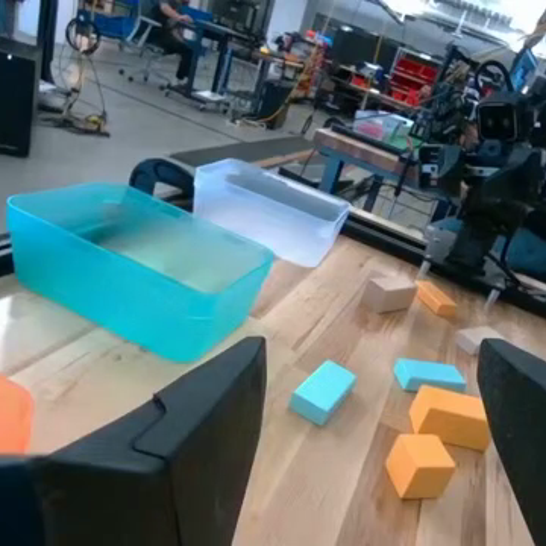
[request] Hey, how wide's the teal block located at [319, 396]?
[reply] 0.033 metres
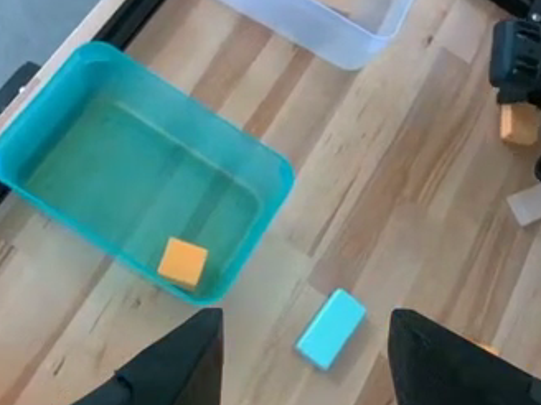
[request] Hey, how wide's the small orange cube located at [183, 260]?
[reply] 0.029 metres
